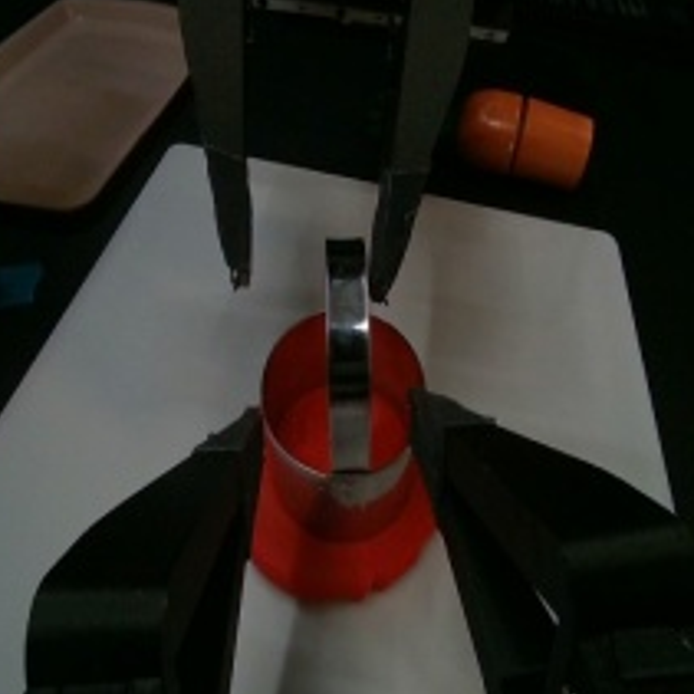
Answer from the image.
Question: Estimate the camera's range to the spot at pixel 294,241. Tell me briefly.
Answer: I'd say 10.3 inches.

Question: In this picture, how far from the camera is the spot at 521,139? Tell me briefly.
Answer: That's 10.9 inches.

Question: Report the depth value at the spot at pixel 172,8. Tell me briefly.
Answer: Roughly 15.8 inches.

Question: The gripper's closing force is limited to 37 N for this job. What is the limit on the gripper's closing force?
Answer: 37 N

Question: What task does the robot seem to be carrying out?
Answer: It seems to be handling a round cutter with an arched handle over a red piece on a white board.

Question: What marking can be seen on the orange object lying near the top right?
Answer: A dark line runs around it, dividing it into two parts.

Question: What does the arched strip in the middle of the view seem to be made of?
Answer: Shiny metal

